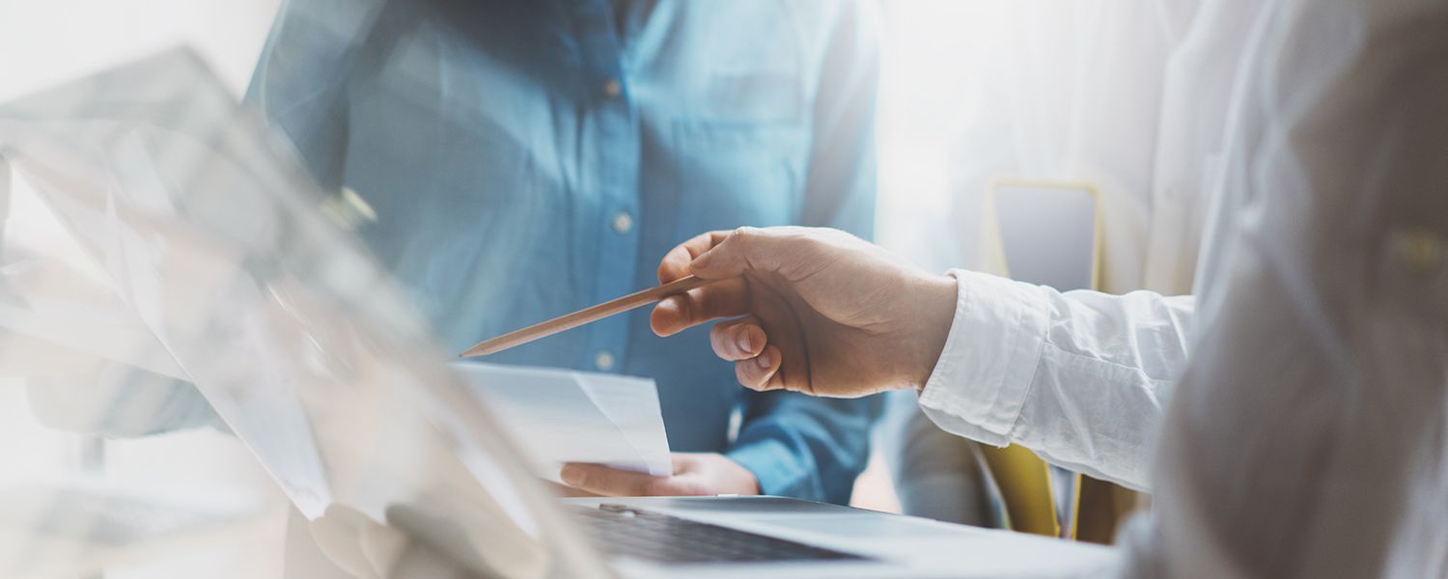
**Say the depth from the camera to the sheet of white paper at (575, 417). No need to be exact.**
68 centimeters

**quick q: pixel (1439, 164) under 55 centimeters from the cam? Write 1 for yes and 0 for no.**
1

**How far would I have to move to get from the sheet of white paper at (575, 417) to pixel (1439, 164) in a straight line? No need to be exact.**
49 centimeters

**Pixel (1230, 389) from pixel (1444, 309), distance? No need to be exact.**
7 centimeters

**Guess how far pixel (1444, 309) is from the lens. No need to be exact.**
35 centimeters

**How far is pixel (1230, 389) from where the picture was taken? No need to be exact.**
36 centimeters

